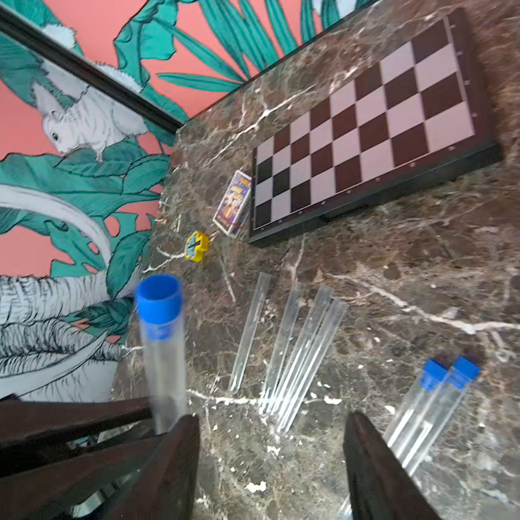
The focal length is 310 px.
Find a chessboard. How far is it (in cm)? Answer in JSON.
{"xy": [398, 133], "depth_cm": 29.4}
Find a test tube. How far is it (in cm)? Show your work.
Position in the image: (159, 291)
Opposite edges: (143, 355), (184, 352)
Size in pixels = sqrt((184 - 143)^2 + (355 - 352)^2) = 41 px
Actual size: about 1.5 cm
Distance from the camera = focal length * actual size / size in pixels = 310 * 1.5 / 41 = 11.3 cm
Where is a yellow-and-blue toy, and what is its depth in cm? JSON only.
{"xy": [199, 242], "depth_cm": 54.1}
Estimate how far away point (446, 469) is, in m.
0.23
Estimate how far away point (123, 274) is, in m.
0.74
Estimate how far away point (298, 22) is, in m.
0.50
